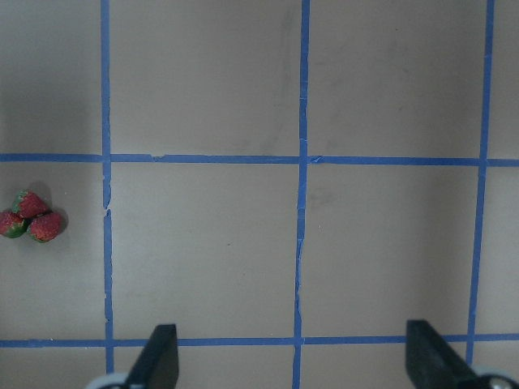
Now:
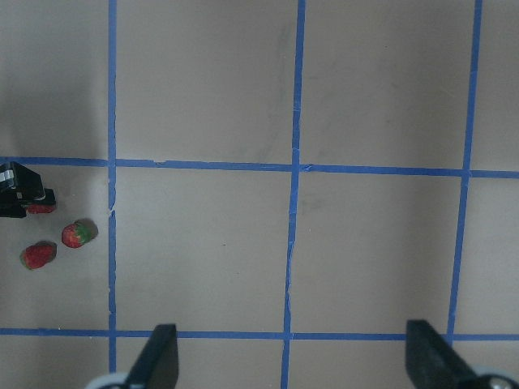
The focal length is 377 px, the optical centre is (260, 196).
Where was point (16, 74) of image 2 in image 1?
[2, 65]
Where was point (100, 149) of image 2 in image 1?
[94, 144]
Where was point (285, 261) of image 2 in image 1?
[294, 260]
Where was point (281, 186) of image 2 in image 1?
[289, 180]
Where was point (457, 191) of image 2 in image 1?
[475, 182]
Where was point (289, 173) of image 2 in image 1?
[297, 166]
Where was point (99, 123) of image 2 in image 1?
[92, 116]
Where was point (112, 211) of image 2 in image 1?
[107, 210]
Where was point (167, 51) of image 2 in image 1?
[164, 37]
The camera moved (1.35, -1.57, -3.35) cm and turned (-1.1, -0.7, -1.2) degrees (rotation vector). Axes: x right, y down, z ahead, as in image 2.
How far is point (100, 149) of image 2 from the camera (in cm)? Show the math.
Match in image 1: (94, 144)
Lens distortion: small
Without the rotation = (94, 144) rotated by (1.1, 0.7, 1.2) degrees = (100, 133)
Shift in y = 133 - 149 = -16 px
Pixels from centre = 133 - 196 = -63 px
Depth = (focal length * move down - pixels from centre * move ahead) / shift = (377 * (-1.57) - (-63) * (-3.35)) / (-16) = (-591.89 - 211.05) / (-16) = -802.94 / (-16) = 50.2 cm
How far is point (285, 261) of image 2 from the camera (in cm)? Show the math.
Match in image 1: (294, 260)
Lens distortion: small
Without the rotation = (294, 260) rotated by (1.1, 0.7, 1.2) degrees = (297, 253)
Shift in x = 297 - 285 = 12 px
Pixels from centre = 297 - 260 = 37 px
Depth = (focal length * move right - pixels from centre * move ahead) / shift = (377 * 1.35 - 37 * (-3.35)) / 12 = (508.95 - (-123.95)) / 12 = 632.9 / 12 = 52.7 cm
